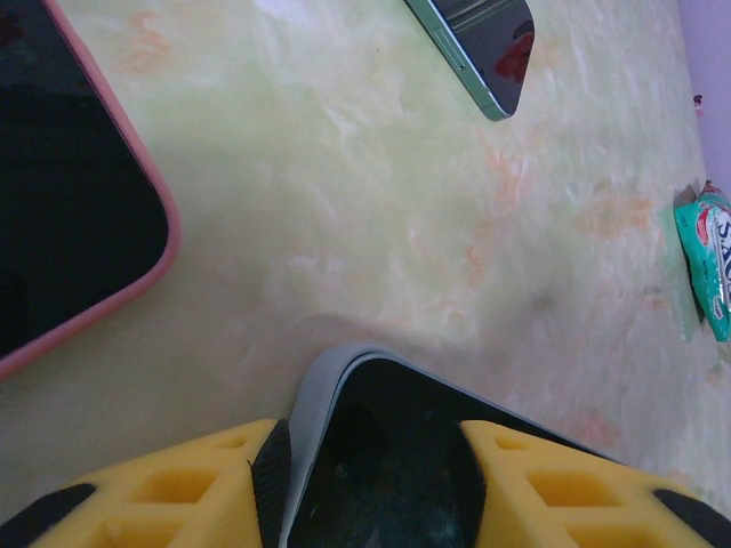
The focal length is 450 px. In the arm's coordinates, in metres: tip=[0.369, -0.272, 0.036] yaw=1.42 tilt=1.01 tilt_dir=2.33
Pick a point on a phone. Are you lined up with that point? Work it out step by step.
Phone: at (483, 37)
Where the gripper would land, going straight down: (345, 411)
Gap right in the picture ≈ 0.068 m
Gap up in the picture ≈ 0.140 m
Picture right, in the arm's axes = (cos(yaw), sin(yaw)) = (cos(1.42), sin(1.42)) = (0.150, 0.989)
Picture up, in the arm's axes = (-sin(yaw), cos(yaw)) = (-0.989, 0.150)
Move = gap right × picture right + gap up × picture up = 0.068 × (0.150, 0.989) + 0.140 × (-0.989, 0.150) = (-0.128, 0.088) m
Target = tip + move = (0.369, -0.272) + (-0.128, 0.088) = (0.241, -0.184) m
Length of the move = √((-0.128)² + 0.088²) = 0.155 m
Lined up (within 0.02 m)? 0.155 ≥ 0.02, so no
